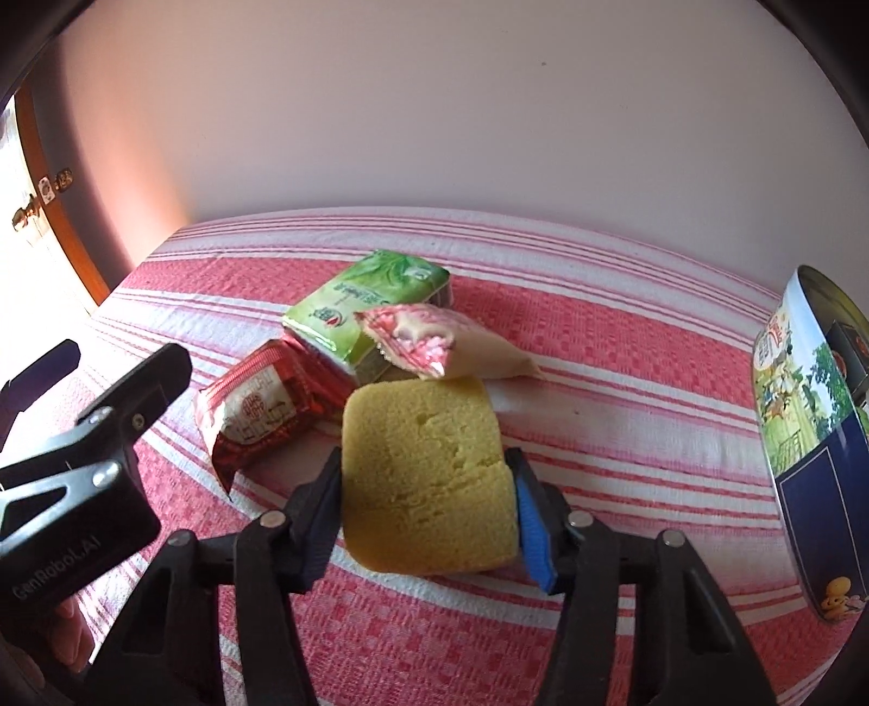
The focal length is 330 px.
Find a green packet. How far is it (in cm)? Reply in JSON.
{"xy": [381, 278], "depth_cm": 15.9}
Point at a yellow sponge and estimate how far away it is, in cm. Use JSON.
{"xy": [429, 496], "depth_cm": 9.6}
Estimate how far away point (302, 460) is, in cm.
13.2
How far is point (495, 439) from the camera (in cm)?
10.6
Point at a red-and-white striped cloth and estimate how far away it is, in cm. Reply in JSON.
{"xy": [638, 420], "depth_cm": 13.0}
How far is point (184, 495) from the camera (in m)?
0.122
